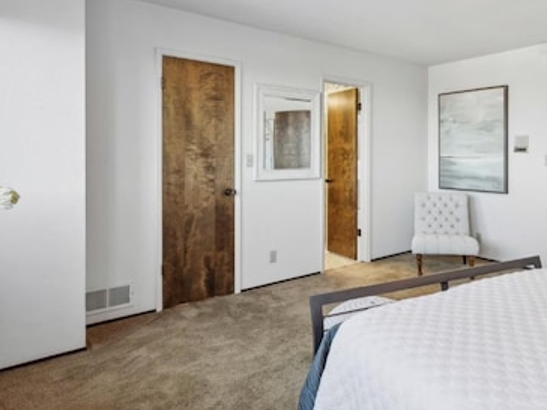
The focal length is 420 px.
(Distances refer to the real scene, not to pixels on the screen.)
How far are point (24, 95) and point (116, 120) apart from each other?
0.72 m

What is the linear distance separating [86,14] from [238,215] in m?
1.91

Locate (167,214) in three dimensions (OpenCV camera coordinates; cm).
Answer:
(-80, 5, 361)

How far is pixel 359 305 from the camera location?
2.19 m

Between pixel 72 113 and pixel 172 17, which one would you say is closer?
pixel 72 113

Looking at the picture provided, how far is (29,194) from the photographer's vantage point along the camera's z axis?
9.02ft

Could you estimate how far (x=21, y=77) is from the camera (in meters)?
2.67

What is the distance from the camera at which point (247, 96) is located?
3836 mm

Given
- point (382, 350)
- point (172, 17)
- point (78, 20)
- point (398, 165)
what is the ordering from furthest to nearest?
point (398, 165)
point (172, 17)
point (78, 20)
point (382, 350)

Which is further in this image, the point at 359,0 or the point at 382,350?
the point at 359,0

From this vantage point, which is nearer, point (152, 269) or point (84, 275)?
point (84, 275)

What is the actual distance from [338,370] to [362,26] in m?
3.05

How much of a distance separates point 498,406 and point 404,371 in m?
0.27

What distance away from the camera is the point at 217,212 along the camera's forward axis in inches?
150

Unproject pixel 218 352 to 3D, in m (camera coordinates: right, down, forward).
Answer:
(-0.30, 0.90, 2.84)

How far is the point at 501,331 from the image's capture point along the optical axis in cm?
136

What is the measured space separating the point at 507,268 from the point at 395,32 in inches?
97.5

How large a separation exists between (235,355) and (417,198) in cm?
282

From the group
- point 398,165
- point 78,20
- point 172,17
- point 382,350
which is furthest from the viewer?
point 398,165

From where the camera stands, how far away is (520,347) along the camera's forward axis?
123 cm

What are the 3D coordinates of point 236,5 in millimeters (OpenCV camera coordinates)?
(-269, -1555, 3237)

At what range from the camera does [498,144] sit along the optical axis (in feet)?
14.0

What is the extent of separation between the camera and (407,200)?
5017mm
